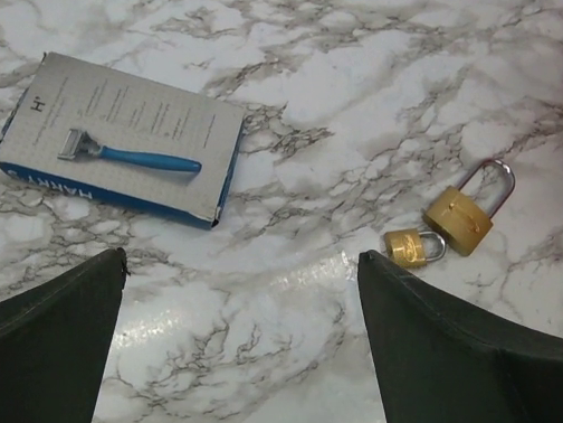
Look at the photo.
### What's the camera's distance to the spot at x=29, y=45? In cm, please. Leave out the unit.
41.8

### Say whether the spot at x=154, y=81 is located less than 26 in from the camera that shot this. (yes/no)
yes

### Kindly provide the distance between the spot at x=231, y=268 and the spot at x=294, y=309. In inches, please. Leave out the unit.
2.6

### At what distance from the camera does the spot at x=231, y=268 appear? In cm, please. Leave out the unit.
38.7

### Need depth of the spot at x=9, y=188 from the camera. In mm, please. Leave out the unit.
371

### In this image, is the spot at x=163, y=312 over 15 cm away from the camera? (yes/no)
yes

